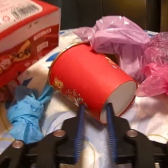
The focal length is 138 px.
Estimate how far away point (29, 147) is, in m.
0.07
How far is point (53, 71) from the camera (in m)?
0.14
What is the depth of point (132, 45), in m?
0.15
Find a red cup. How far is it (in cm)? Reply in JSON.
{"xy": [91, 77], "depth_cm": 12.0}
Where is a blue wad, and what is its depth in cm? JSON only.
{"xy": [27, 117], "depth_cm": 11.9}
